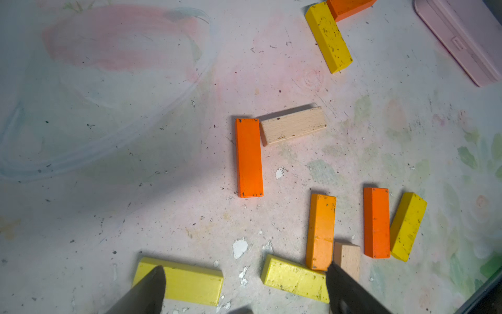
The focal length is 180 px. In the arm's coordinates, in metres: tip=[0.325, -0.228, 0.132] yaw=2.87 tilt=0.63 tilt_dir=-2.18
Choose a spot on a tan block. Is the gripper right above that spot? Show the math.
Tan block: at (293, 125)
Spot straight below the gripper: (222, 223)
Gap right in the image ≈ 0.086 m
Gap up in the image ≈ 0.113 m
Image right, in the arm's axes = (cos(yaw), sin(yaw)) = (cos(2.87), sin(2.87)) = (-0.963, 0.268)
Image up, in the arm's axes = (-sin(yaw), cos(yaw)) = (-0.268, -0.963)
Move = gap right × image right + gap up × image up = 0.086 × (-0.963, 0.268) + 0.113 × (-0.268, -0.963) = (-0.113, -0.086) m
Target = tip + move = (0.325, -0.228) + (-0.113, -0.086) = (0.212, -0.314) m
Distance to move = √((-0.113)² + (-0.086)²) = 0.142 m
Lined up (within 0.02 m)? 0.142 ≥ 0.02, so no
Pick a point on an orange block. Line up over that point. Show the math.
Orange block: at (249, 157)
Spot straight below the gripper: (222, 223)
Gap right in the image ≈ 0.029 m
Gap up in the image ≈ 0.072 m
Image right, in the arm's axes = (cos(yaw), sin(yaw)) = (cos(2.87), sin(2.87)) = (-0.963, 0.268)
Image up, in the arm's axes = (-sin(yaw), cos(yaw)) = (-0.268, -0.963)
Move = gap right × image right + gap up × image up = 0.029 × (-0.963, 0.268) + 0.072 × (-0.268, -0.963) = (-0.047, -0.062) m
Target = tip + move = (0.325, -0.228) + (-0.047, -0.062) = (0.278, -0.290) m
Distance to move = √((-0.047)² + (-0.062)²) = 0.078 m
Lined up already (within 0.02 m)? 0.078 ≥ 0.02, so no
